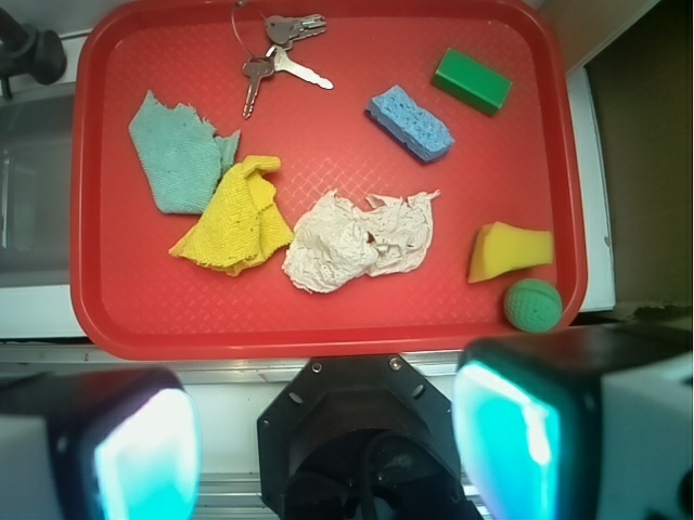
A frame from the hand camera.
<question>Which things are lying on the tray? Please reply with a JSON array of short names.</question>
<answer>["bunch of keys", "teal cloth", "yellow cloth", "crumpled white paper", "blue sponge", "green block", "yellow sponge-like piece", "green ball"]</answer>
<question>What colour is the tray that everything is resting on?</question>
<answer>Bright red</answer>
<question>The paper towel at (x=358, y=239) to the teal cloth at (x=174, y=151), how far in mm?</question>
<answer>164 mm</answer>
<question>Estimate the distance between the camera and the paper towel at (x=358, y=239). Report lengths in mm.</question>
<answer>266 mm</answer>
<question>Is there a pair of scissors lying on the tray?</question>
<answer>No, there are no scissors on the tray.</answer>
<question>How far is the yellow cloth at (x=234, y=217) from me, looking through this camera in mm?</question>
<answer>249 mm</answer>
